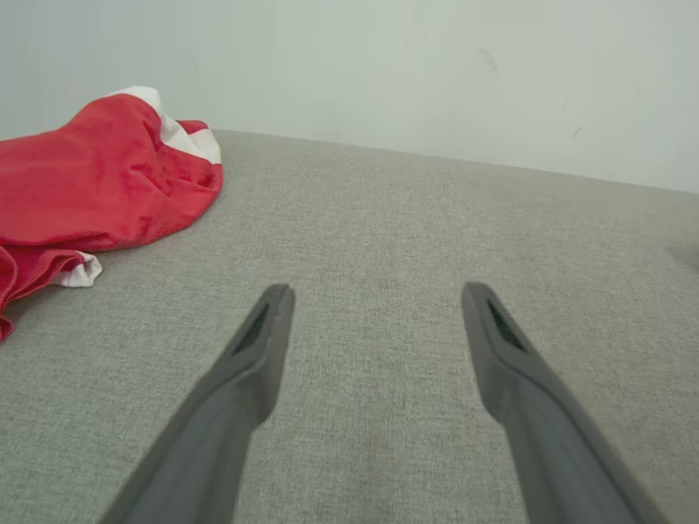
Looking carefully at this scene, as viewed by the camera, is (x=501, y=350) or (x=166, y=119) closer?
(x=501, y=350)

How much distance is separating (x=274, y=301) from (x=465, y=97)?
593 mm

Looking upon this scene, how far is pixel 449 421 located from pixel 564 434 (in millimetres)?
136

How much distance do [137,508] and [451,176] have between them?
37.2cm

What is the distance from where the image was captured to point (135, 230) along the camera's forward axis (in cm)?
26.0

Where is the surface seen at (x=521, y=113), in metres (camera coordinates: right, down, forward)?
(0.255, -0.220, 0.609)

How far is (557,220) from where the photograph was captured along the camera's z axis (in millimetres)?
329

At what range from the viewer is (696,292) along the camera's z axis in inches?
10.66

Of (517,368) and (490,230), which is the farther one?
(490,230)

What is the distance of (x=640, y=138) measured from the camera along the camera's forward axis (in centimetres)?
61.6

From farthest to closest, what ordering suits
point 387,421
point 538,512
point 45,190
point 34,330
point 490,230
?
1. point 490,230
2. point 45,190
3. point 34,330
4. point 387,421
5. point 538,512

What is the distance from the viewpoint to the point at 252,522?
0.537 ft

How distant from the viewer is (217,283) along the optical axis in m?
0.246

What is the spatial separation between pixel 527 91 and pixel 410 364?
0.531m

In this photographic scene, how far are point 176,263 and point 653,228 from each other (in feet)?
1.181

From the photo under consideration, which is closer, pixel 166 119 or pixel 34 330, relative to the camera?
pixel 34 330

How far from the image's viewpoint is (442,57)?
0.571m

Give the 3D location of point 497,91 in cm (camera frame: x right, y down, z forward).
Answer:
(21.2, -24.7, 59.3)

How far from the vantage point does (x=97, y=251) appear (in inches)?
10.26

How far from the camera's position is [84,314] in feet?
0.746

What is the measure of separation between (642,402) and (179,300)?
0.790 feet

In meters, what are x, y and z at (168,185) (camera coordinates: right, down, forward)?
(-0.123, -0.052, 0.291)

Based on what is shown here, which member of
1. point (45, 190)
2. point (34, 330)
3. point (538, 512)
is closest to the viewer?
point (538, 512)
